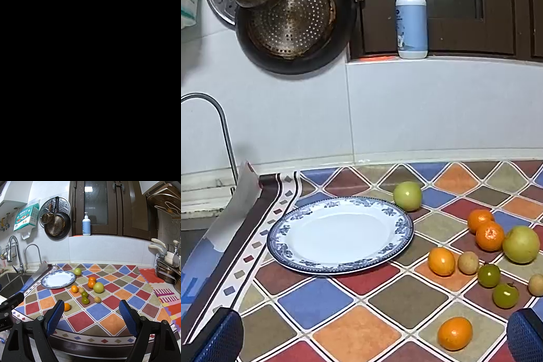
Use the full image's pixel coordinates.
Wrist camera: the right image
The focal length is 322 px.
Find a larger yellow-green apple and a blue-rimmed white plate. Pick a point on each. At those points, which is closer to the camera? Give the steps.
Larger yellow-green apple: at (521, 244), depth ≈ 37.6 cm
Blue-rimmed white plate: at (295, 254), depth ≈ 43.6 cm
Compare the depths: 37.6 < 43.6
Closer to the camera: larger yellow-green apple
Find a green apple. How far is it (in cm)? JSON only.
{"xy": [408, 195], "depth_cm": 52.2}
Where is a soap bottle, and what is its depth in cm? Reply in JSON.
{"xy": [411, 21], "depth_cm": 51.9}
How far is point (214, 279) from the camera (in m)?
0.409
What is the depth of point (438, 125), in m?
0.616
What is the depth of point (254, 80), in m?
0.561
